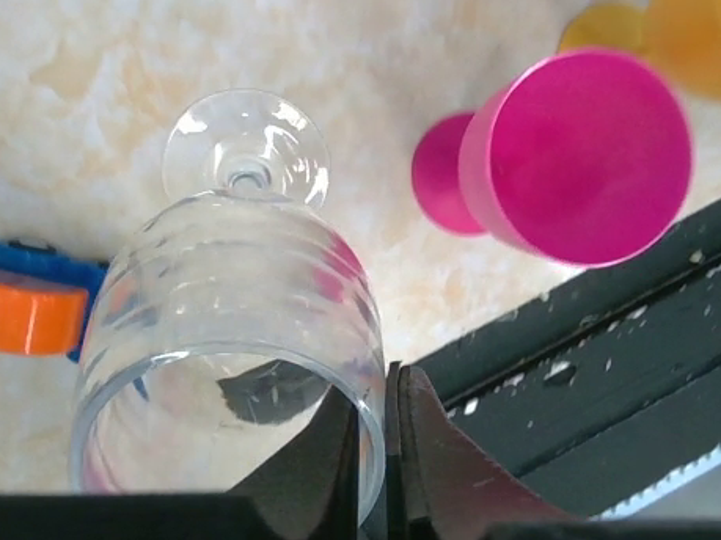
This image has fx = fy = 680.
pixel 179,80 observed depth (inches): 15.5
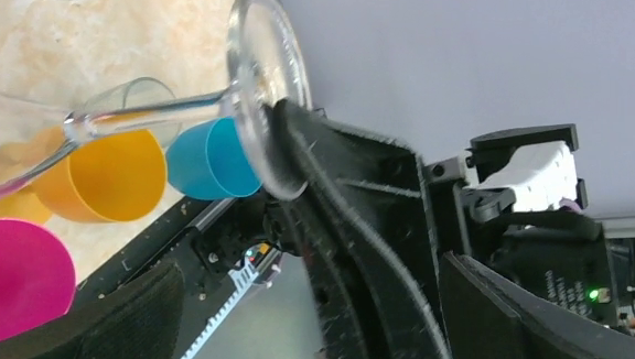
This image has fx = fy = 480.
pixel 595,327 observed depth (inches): 3.5
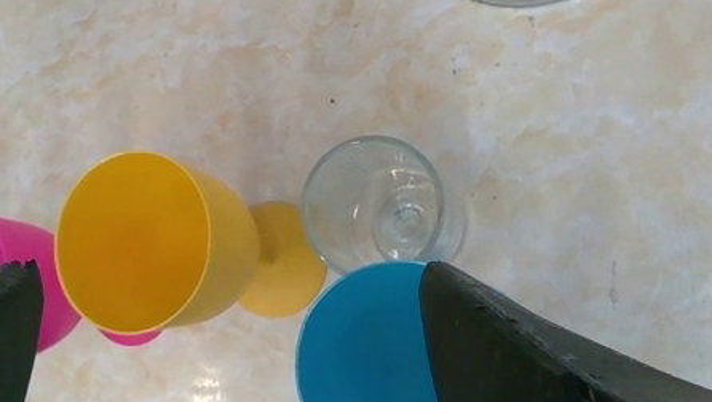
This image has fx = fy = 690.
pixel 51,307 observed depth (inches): 13.7
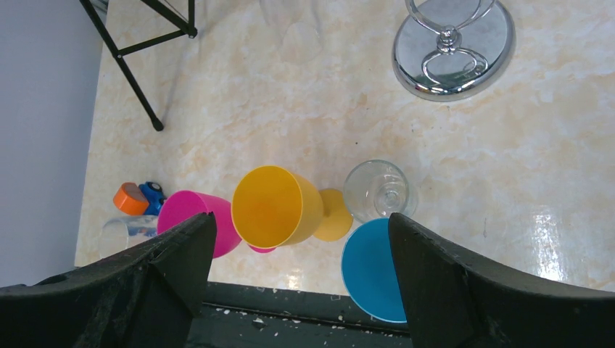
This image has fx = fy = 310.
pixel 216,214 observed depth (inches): 13.7
